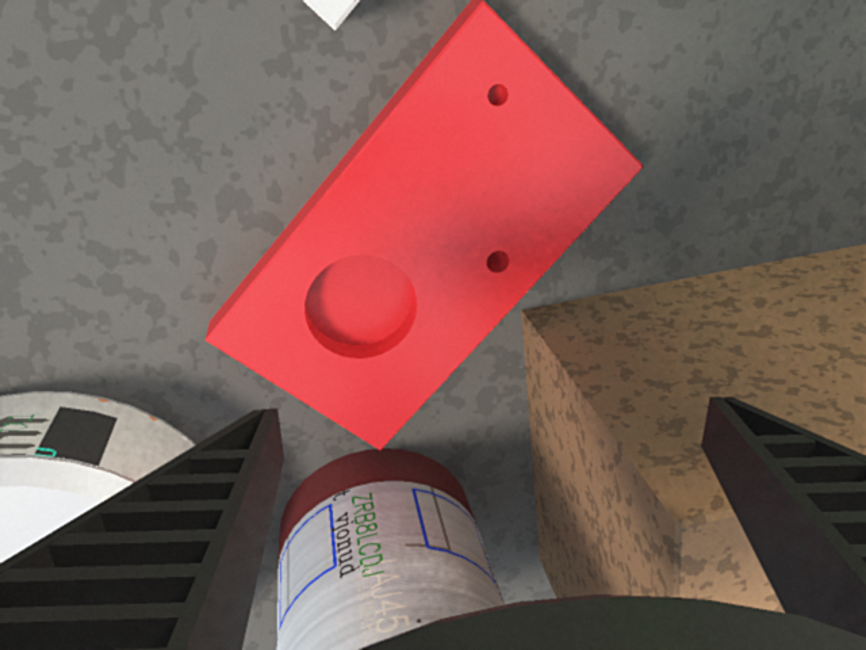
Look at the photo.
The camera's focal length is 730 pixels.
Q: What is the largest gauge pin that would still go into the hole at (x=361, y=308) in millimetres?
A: 26
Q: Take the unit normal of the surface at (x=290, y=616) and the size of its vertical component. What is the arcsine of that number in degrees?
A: 0
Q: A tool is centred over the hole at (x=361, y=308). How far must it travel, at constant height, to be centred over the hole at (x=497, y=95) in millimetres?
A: 56
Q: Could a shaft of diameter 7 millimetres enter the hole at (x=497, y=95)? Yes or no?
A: no
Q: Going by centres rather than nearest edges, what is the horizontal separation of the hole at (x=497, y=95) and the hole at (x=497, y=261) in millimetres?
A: 38
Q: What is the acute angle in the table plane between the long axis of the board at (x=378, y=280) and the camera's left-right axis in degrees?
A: 48
